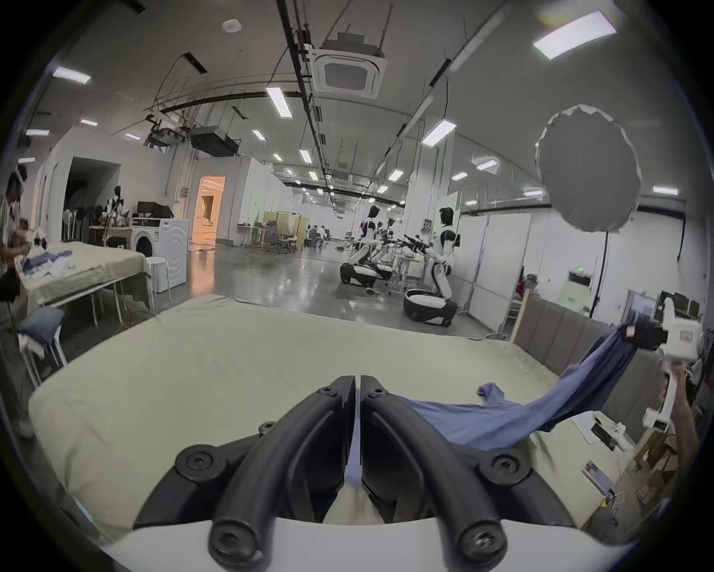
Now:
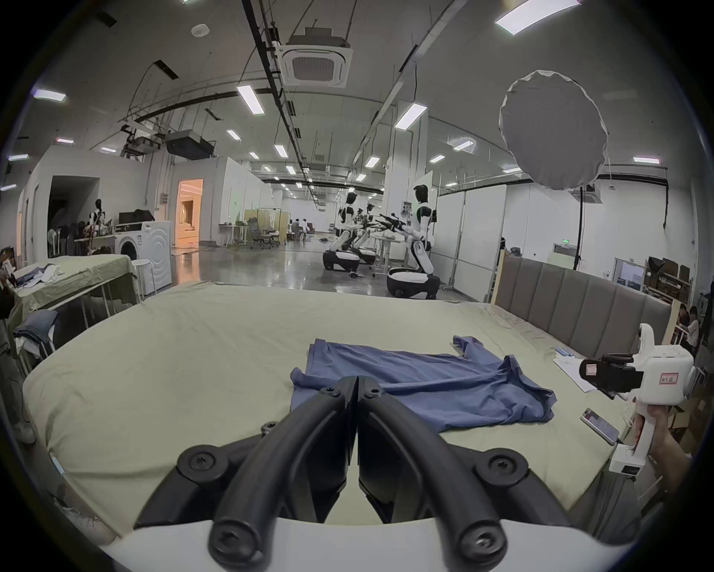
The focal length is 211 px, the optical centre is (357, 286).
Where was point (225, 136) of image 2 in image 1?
[250, 135]
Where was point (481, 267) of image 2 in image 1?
[498, 295]
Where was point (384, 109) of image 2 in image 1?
[412, 123]
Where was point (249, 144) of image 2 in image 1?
[273, 146]
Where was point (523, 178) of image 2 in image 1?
[544, 203]
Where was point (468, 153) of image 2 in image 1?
[490, 174]
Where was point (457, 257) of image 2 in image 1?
[475, 282]
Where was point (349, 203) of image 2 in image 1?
[371, 218]
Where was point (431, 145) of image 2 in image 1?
[455, 162]
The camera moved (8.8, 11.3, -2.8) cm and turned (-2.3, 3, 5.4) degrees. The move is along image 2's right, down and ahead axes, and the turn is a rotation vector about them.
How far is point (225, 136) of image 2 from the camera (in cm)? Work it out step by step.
Match in image 1: (250, 135)
Lens distortion: too large to triangulate
Estimated depth ≈ 611.9 cm
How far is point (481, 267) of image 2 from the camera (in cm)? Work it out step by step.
Match in image 1: (498, 295)
Lens distortion: too large to triangulate
Estimated depth ≈ 282.3 cm
